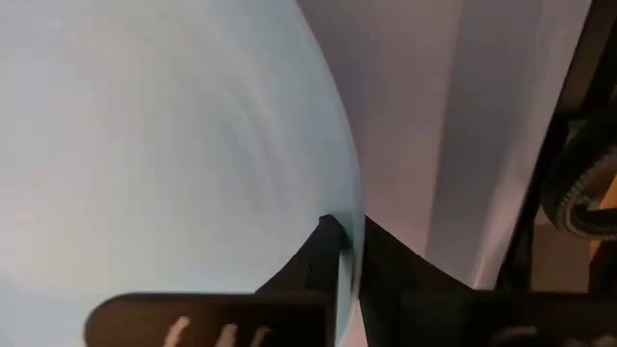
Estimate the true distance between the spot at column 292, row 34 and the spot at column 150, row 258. It's about 11.1 cm.
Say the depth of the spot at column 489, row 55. 8.4 cm or so.
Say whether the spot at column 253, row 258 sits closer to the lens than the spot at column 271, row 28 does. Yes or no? No
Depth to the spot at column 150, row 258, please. It's about 13.4 cm away.
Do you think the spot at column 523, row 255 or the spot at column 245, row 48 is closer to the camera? The spot at column 245, row 48 is in front.
